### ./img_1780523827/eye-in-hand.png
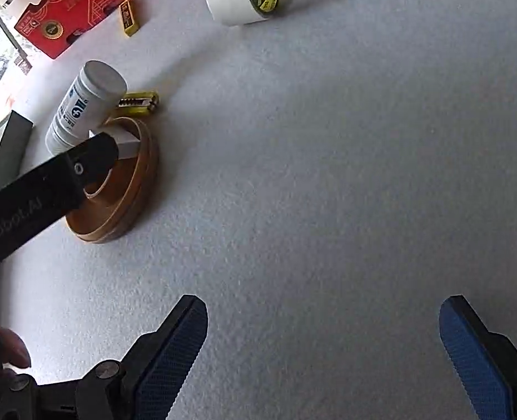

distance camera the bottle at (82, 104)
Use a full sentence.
The distance from the camera to the bottle at (82, 104) is 0.204 meters.
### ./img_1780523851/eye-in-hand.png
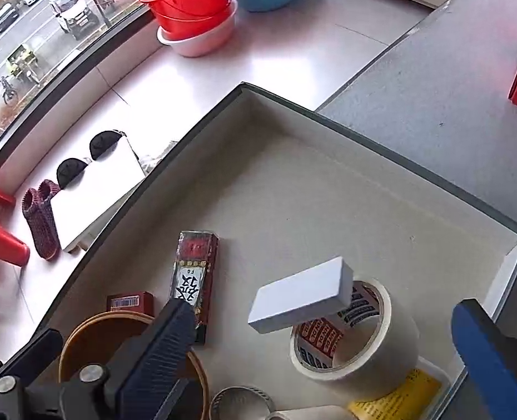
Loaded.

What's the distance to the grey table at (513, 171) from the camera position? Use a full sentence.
The camera sees the grey table at (513, 171) at a depth of 0.186 meters.
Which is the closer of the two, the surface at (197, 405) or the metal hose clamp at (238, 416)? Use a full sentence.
Of the surface at (197, 405) and the metal hose clamp at (238, 416), the camera is closer to the surface at (197, 405).
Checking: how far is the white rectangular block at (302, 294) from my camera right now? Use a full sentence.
The depth of the white rectangular block at (302, 294) is 0.126 meters.
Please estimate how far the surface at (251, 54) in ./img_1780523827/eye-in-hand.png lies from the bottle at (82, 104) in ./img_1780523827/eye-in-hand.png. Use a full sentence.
The 3D distance between the surface at (251, 54) in ./img_1780523827/eye-in-hand.png and the bottle at (82, 104) in ./img_1780523827/eye-in-hand.png comes to 0.119 meters.
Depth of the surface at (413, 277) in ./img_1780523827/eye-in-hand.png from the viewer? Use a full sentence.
Judging by eye, the surface at (413, 277) in ./img_1780523827/eye-in-hand.png is 0.119 meters from the camera.
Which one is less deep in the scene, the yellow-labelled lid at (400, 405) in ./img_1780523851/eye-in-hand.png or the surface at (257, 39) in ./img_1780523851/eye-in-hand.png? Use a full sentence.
When the yellow-labelled lid at (400, 405) in ./img_1780523851/eye-in-hand.png and the surface at (257, 39) in ./img_1780523851/eye-in-hand.png are compared by distance to the camera, the closer is the yellow-labelled lid at (400, 405) in ./img_1780523851/eye-in-hand.png.
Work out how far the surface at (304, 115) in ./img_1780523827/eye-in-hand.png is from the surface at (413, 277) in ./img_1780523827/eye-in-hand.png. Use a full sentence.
The straight-line distance between the surface at (304, 115) in ./img_1780523827/eye-in-hand.png and the surface at (413, 277) in ./img_1780523827/eye-in-hand.png is 0.095 meters.
